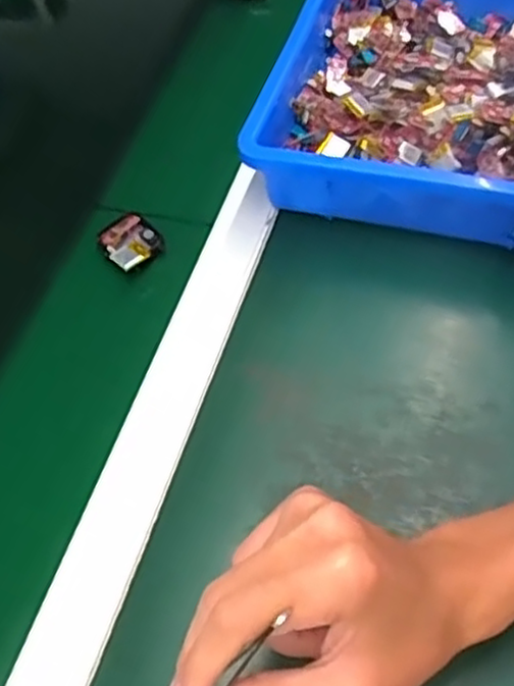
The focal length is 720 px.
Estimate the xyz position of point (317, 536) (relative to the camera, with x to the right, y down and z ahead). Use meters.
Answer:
(0.025, 0.077, 0.281)

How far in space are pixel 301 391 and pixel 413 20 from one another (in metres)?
0.330

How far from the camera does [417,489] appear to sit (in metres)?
0.391

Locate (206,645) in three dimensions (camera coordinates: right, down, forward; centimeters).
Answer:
(-1.8, 11.4, 26.7)

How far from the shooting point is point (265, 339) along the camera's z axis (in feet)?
1.497

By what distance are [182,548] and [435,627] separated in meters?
0.153

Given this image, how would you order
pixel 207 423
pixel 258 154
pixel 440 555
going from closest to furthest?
pixel 440 555 < pixel 207 423 < pixel 258 154

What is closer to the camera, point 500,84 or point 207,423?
point 207,423

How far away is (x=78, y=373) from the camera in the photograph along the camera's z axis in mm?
490

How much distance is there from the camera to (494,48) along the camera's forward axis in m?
0.505

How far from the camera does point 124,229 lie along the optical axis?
0.520m

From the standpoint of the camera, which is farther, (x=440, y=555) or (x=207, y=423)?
(x=207, y=423)

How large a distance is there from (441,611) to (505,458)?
0.428 feet

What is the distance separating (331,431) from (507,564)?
0.442 feet

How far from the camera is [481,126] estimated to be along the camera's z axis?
17.67 inches

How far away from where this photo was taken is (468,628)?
1.004 feet

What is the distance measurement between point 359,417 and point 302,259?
0.134 meters

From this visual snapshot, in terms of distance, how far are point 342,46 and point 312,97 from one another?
0.220ft

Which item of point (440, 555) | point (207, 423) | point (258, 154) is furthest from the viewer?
point (258, 154)

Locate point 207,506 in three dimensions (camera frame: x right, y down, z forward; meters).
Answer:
(-0.026, 0.092, 0.400)

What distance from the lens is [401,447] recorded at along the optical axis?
406 mm

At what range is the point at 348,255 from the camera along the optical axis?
0.504m
